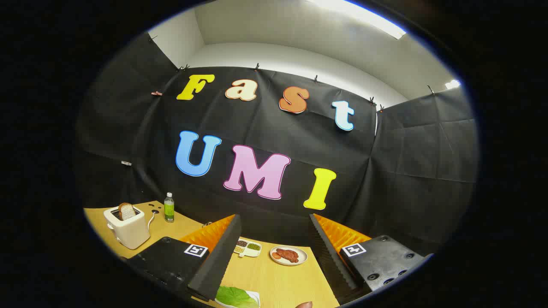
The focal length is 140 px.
Is a green bottle in the frame? (Y/N) Y
